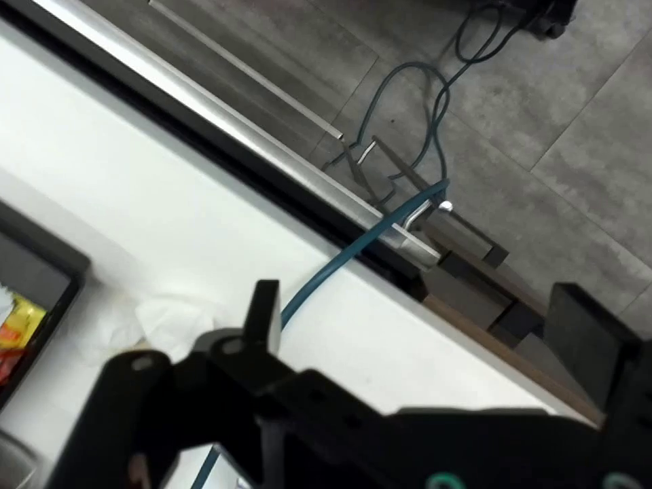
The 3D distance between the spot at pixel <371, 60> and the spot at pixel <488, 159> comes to 0.40 m.
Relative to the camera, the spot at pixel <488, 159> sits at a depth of 1.32 m.
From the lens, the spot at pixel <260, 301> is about 0.14 m away.
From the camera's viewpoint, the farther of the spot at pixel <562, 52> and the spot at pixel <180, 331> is the spot at pixel <562, 52>.
